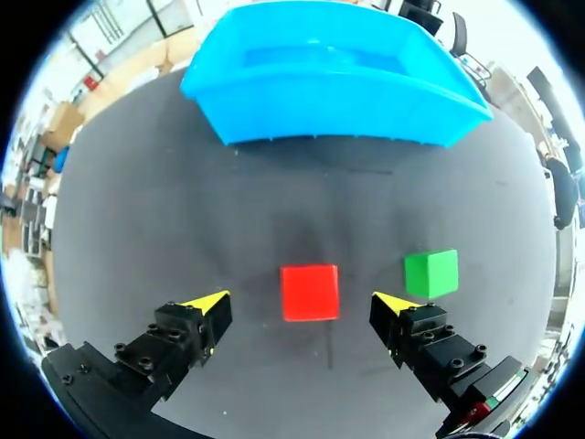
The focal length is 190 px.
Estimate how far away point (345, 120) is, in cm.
12.1
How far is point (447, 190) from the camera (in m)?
0.140
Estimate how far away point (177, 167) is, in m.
0.134
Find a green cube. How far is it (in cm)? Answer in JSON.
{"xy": [431, 272], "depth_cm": 9.9}
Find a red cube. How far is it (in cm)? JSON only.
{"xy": [309, 288], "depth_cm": 9.7}
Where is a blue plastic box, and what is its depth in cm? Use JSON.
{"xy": [281, 69], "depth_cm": 7.3}
